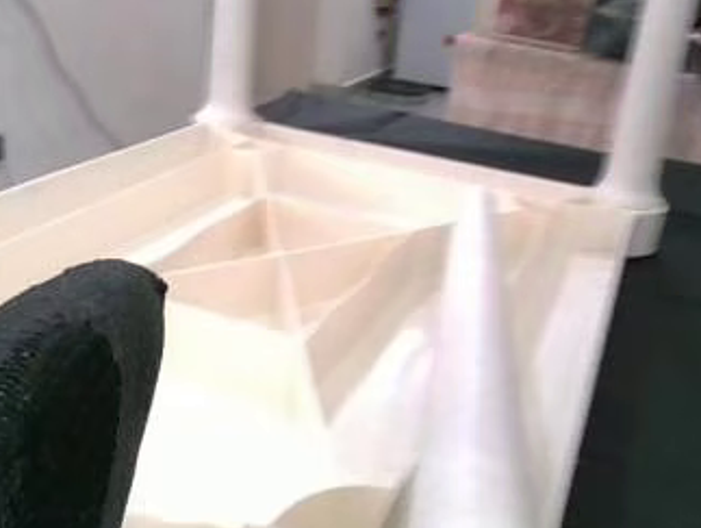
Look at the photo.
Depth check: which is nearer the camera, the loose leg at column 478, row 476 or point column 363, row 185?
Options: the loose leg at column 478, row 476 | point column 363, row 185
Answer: the loose leg at column 478, row 476
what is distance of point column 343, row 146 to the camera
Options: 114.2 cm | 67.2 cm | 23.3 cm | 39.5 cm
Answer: 67.2 cm
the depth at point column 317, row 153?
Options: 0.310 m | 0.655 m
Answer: 0.655 m
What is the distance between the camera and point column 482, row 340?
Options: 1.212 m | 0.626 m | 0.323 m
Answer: 0.323 m
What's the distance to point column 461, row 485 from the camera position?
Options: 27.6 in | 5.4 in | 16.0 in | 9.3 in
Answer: 9.3 in
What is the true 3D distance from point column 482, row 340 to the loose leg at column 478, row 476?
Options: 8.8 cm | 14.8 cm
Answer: 8.8 cm
